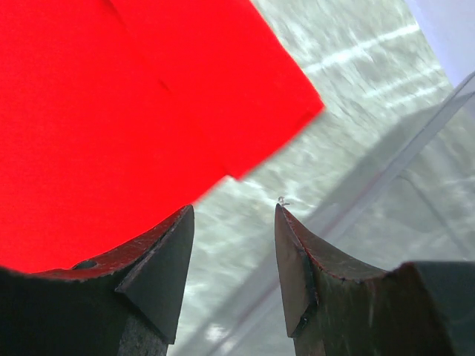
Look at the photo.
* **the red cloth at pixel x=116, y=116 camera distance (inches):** 8.9
